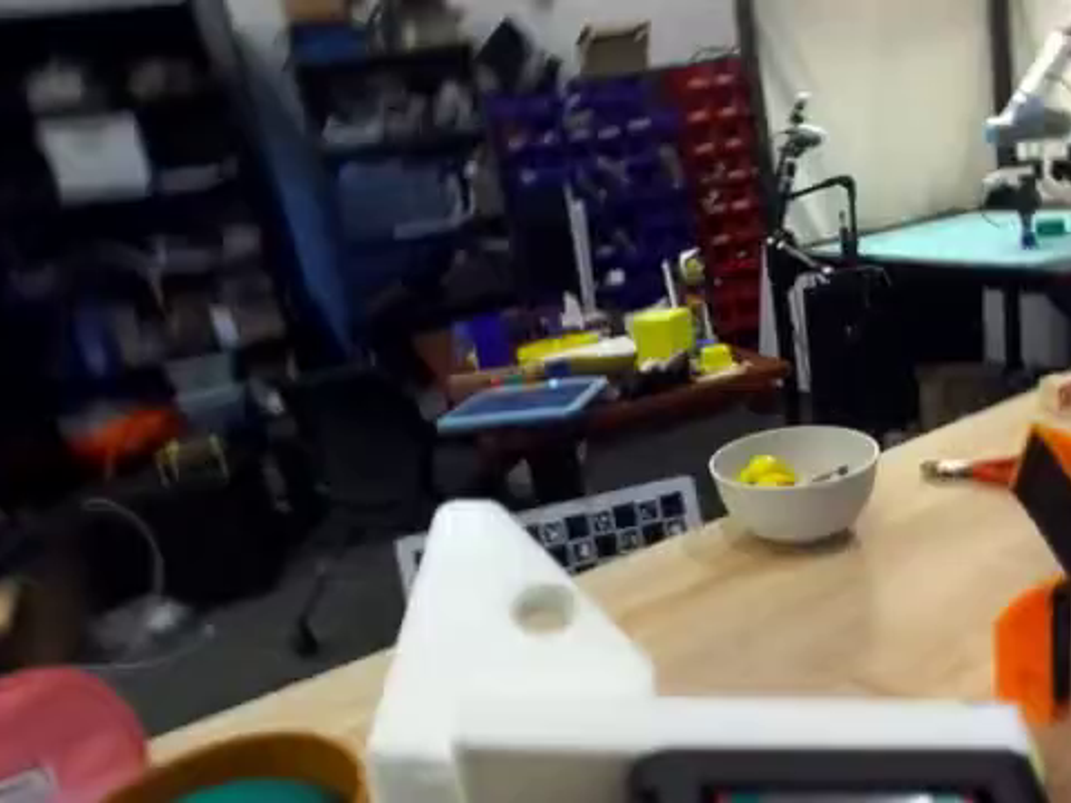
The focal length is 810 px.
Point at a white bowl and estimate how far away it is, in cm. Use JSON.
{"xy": [797, 514], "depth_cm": 67.7}
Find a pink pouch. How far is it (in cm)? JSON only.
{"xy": [39, 728], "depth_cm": 49.6}
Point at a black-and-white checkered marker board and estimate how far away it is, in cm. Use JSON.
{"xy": [590, 531], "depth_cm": 171.4}
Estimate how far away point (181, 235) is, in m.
3.364
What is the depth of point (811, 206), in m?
2.776
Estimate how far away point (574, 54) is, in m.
3.586
